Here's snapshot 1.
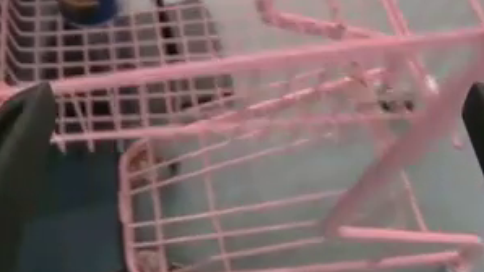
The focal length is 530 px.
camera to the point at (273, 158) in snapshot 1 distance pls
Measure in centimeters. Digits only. 109.4
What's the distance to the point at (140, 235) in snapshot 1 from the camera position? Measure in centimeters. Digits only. 97.7
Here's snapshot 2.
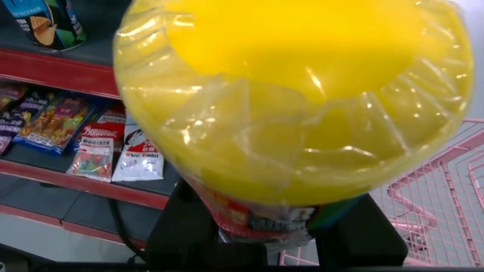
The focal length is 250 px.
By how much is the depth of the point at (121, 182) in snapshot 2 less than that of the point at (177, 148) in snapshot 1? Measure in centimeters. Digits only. 42.5
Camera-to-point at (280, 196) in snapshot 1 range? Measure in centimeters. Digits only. 106.2
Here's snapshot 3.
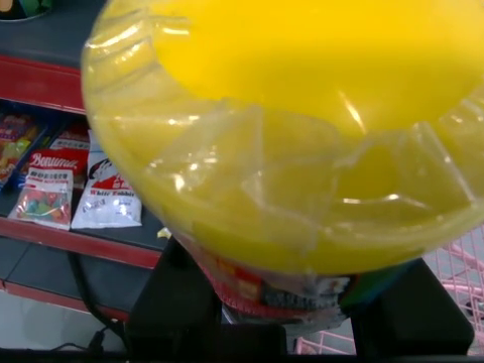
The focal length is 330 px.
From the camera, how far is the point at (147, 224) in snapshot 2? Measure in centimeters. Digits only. 100.4
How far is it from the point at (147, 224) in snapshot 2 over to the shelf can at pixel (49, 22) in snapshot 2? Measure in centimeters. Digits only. 87.9
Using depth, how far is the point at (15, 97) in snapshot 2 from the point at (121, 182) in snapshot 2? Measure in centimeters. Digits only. 51.4
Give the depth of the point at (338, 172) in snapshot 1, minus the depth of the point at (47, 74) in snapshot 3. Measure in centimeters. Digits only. 77.8
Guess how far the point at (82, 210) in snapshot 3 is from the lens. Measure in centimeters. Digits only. 66.8
